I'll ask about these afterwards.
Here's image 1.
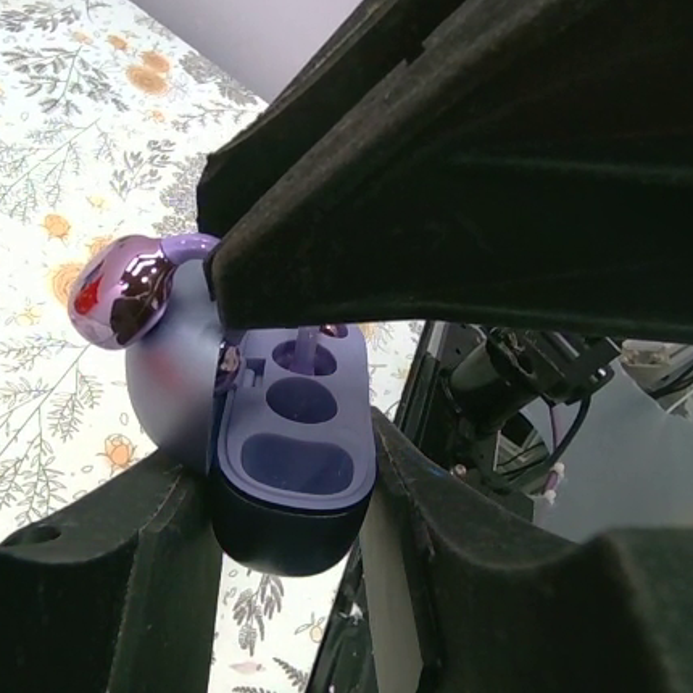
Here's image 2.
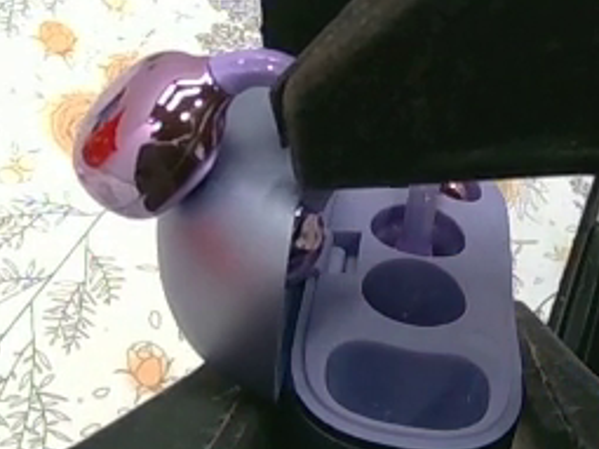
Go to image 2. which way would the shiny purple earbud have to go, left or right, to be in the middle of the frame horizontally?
Right.
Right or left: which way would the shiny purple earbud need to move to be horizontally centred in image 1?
Right.
